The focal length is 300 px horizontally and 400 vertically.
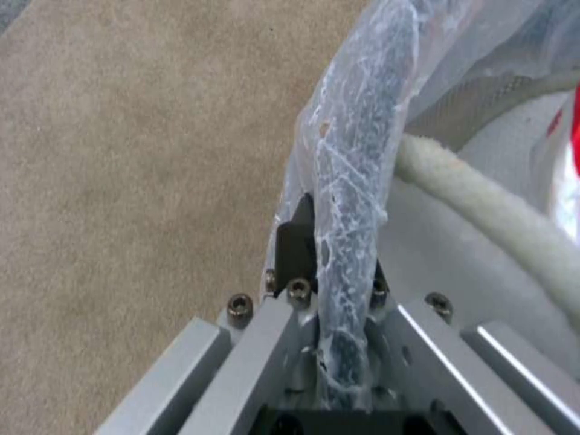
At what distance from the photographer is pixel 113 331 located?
37.5cm

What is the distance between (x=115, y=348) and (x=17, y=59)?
1.374 ft

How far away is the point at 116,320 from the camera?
0.38 metres

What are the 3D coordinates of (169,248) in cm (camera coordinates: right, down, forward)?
(-17.0, 3.1, 41.4)

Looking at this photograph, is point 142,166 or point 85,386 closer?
point 85,386

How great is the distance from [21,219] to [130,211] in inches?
5.81

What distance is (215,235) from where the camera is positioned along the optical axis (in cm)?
42.6

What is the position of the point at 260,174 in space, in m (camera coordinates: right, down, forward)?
(-0.045, -0.052, 0.460)

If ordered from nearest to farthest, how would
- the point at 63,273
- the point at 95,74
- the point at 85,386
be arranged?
the point at 85,386, the point at 63,273, the point at 95,74

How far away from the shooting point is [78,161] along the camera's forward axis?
442mm

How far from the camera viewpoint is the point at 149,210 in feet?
1.41

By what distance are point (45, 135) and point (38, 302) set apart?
0.20 metres

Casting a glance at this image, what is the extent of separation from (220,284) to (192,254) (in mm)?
52

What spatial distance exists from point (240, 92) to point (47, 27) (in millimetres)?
355

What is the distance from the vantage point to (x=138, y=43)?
51.7cm

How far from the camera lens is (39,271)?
38.9cm

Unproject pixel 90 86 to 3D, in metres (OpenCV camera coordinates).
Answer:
(-0.330, -0.165, 0.483)

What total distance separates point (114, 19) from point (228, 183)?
330 millimetres

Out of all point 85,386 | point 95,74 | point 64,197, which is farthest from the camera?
point 95,74

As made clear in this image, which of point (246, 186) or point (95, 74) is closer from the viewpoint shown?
point (246, 186)

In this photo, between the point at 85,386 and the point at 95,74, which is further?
the point at 95,74

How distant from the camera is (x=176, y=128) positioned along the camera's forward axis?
0.47 metres

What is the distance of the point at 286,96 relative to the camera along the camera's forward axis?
0.51m
